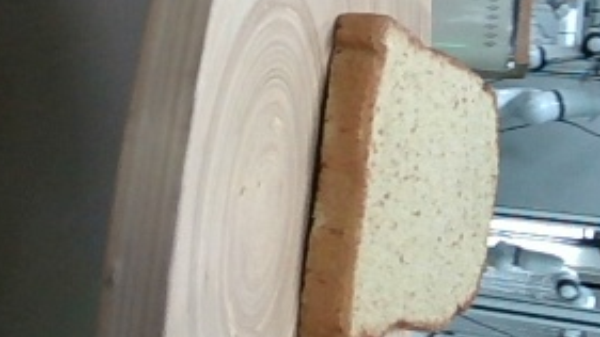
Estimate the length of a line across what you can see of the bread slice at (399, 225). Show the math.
Physical size ~ 9.7 cm
Edges: (387, 331), (422, 43)
Size in the image = sqrt((422 - 387)**2 + (331 - 43)**2) = 290 px
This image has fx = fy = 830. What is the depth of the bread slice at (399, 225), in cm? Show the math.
Distance = focal length * physical size / size in the image = 830 * 9.7 / 290 = 27.8 cm
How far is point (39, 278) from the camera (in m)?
0.255
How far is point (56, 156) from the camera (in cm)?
26.0
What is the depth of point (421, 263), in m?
0.292
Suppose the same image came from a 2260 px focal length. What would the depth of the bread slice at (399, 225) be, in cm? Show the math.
Distance = focal length * physical size / size in the image = 2260 * 9.7 / 290 = 75.6 cm
